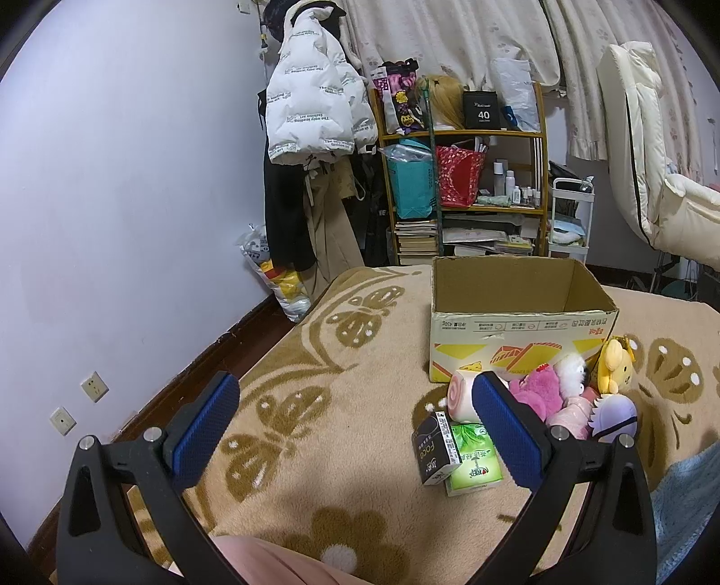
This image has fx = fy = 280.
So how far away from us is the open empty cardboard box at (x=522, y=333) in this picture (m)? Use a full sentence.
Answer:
Seen from the camera, the open empty cardboard box at (x=522, y=333) lies at a depth of 0.263 m.
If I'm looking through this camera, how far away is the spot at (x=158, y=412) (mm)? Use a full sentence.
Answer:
The distance between the lens and the spot at (x=158, y=412) is 819 mm.
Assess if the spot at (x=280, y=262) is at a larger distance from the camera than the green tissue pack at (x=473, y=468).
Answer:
Yes
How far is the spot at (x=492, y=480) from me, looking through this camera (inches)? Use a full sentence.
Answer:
The spot at (x=492, y=480) appears at a camera distance of 7.6 in.
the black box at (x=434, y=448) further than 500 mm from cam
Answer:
No
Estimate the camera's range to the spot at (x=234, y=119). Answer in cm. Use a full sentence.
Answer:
Looking through the camera, the spot at (x=234, y=119) is about 100.4 cm away.
